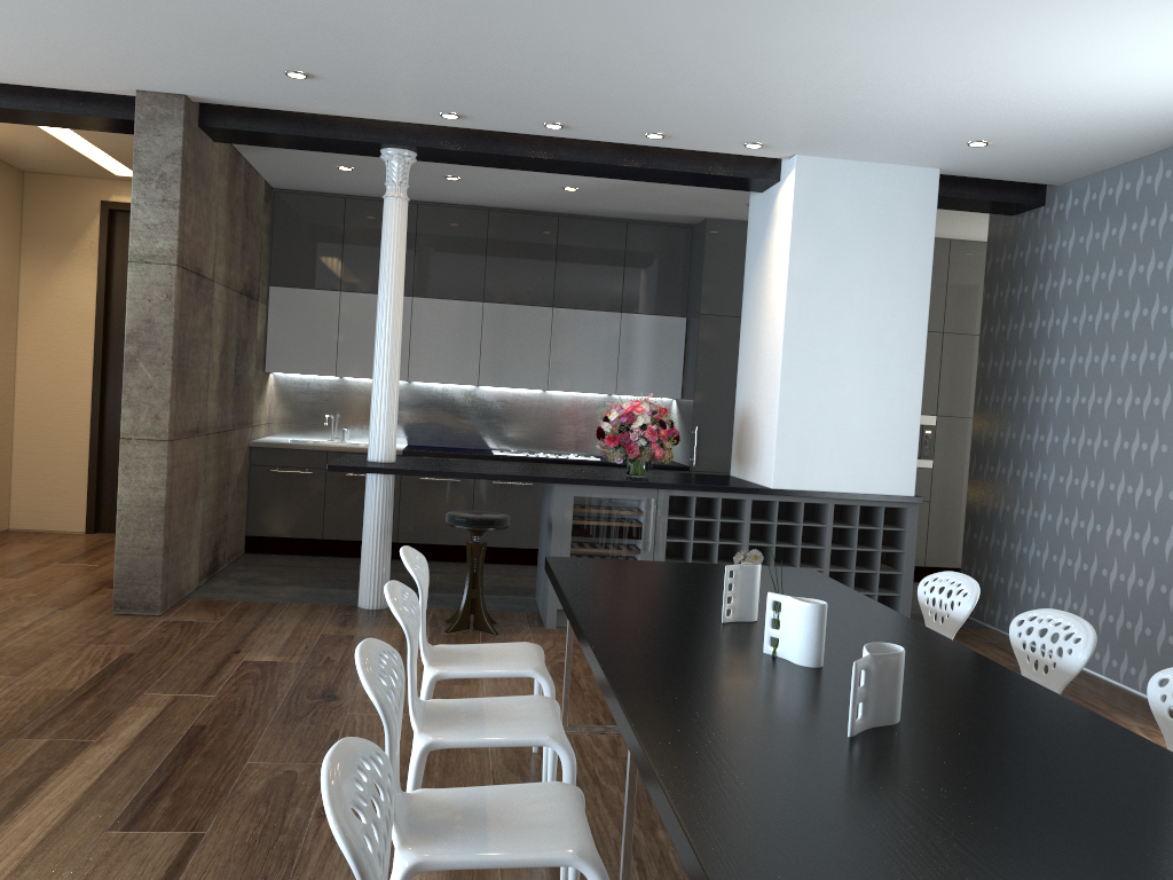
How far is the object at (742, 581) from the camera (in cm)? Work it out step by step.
Edges: (745, 550), (738, 622)
Real span ≈ 23.7 cm
Apparent span = √((745 − 738)² + (622 − 550)²) = 72 px
Focal length ≈ 1020 px
Depth = focal length × real span ÷ apparent span = 1020 × 23.7 ÷ 72 = 335.8 cm
